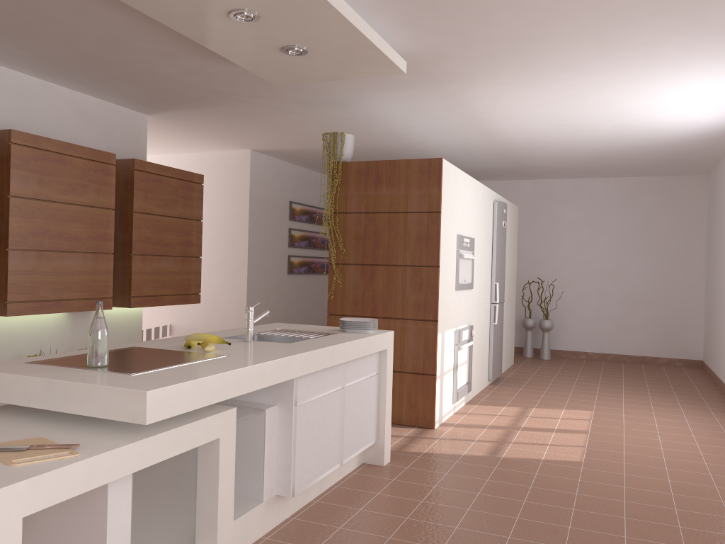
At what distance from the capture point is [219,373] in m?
2.17

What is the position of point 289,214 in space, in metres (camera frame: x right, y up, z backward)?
(-0.94, 0.74, -8.12)

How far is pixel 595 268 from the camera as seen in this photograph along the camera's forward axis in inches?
340

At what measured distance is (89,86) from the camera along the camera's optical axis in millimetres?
4771

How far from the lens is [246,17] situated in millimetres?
3012

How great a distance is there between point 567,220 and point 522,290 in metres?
1.19

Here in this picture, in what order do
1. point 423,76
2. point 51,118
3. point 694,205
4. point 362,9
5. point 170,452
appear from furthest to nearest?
point 694,205 → point 51,118 → point 423,76 → point 362,9 → point 170,452

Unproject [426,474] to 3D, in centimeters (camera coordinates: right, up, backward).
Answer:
(37, -116, -361)

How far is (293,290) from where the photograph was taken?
8.29 metres

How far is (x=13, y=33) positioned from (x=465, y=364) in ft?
13.4

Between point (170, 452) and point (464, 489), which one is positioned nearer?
point (170, 452)

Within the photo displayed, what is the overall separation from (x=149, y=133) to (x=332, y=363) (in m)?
4.44

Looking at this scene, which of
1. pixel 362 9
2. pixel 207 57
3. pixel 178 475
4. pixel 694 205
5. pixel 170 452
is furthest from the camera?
pixel 694 205

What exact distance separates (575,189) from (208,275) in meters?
5.09

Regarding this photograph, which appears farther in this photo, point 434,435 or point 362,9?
point 434,435

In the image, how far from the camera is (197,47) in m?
3.86

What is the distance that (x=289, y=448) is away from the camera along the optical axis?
2793 millimetres

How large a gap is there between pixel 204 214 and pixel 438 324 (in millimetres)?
3892

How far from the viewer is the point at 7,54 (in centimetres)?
408

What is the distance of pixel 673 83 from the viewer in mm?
4310

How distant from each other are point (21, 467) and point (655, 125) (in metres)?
5.52

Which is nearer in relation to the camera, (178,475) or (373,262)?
(178,475)

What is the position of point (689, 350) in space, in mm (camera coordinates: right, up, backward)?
(4262, -1030, -8189)
